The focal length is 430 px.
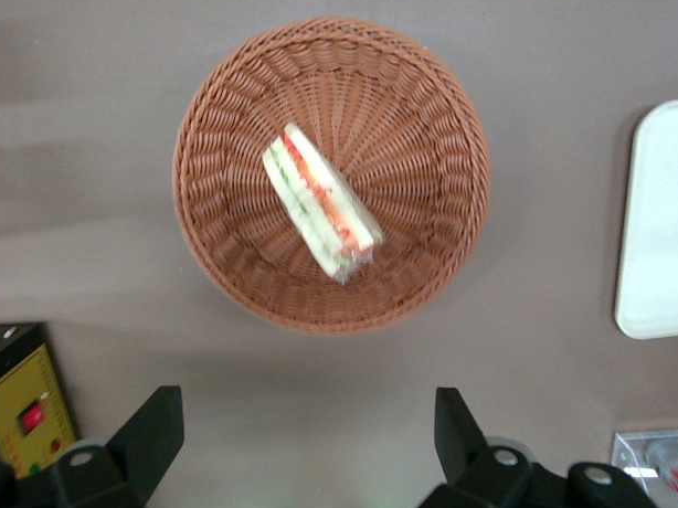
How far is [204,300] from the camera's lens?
0.491 m

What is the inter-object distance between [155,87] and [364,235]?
261mm

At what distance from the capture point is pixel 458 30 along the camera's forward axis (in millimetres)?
402

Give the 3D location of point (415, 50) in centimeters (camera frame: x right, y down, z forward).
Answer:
(6.4, -16.9, 35.3)

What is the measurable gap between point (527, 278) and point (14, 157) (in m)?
0.561

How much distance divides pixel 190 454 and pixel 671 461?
613 millimetres

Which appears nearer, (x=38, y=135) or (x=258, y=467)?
(x=38, y=135)

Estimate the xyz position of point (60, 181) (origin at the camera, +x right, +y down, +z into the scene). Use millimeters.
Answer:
(-290, -75, 446)

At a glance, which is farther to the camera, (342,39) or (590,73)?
(590,73)

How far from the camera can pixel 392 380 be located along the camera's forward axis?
527mm

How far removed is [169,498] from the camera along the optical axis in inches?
23.03

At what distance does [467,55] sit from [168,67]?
0.288 metres

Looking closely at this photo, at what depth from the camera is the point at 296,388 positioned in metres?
0.530

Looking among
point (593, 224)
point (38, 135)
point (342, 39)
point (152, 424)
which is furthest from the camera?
point (593, 224)

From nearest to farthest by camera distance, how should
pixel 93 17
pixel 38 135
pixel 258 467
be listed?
1. pixel 93 17
2. pixel 38 135
3. pixel 258 467

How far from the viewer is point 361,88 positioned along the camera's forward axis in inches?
15.94

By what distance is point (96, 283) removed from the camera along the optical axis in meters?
0.483

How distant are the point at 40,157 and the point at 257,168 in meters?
0.225

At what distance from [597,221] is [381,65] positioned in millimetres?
292

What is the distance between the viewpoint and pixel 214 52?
40.8 cm

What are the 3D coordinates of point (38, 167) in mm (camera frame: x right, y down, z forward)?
(-309, -89, 441)

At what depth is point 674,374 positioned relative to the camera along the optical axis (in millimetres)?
528
